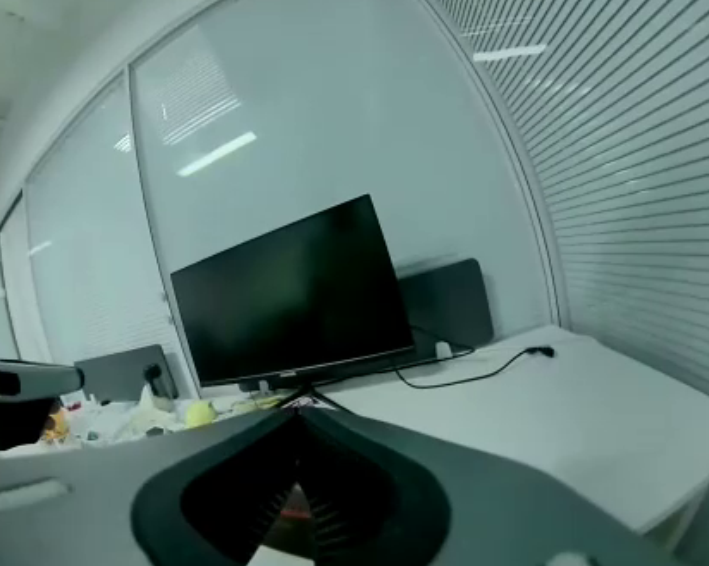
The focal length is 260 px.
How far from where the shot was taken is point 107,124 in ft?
2.490

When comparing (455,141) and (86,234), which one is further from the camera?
(86,234)

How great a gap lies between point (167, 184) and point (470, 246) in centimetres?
102.1

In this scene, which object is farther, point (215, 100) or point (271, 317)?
point (215, 100)

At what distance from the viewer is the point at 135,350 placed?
2.602ft

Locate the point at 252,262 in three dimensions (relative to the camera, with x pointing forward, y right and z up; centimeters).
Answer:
(59.8, -24.8, 5.2)

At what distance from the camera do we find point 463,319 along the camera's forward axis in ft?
2.239

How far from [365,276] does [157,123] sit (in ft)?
3.308

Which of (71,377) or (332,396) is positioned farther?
(332,396)

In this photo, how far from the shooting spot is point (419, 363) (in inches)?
28.16

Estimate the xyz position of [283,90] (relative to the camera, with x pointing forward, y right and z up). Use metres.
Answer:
(0.699, -0.205, 0.620)

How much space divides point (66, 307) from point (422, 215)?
5.706ft

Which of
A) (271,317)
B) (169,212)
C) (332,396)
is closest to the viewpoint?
(271,317)

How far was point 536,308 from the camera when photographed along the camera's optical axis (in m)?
0.700

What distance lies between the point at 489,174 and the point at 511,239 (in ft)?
0.621

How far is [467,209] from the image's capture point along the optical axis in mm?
695

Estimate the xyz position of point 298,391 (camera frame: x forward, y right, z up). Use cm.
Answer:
(66.7, -14.7, -29.8)

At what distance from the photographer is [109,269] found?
81.7cm

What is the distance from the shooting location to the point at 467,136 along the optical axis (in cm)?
67.5

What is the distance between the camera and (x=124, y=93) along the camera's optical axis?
0.738 m

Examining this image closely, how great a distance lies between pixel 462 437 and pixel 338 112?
845mm

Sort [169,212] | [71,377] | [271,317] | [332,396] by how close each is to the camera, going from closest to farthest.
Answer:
[71,377] < [271,317] < [332,396] < [169,212]

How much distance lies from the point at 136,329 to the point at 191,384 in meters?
0.345
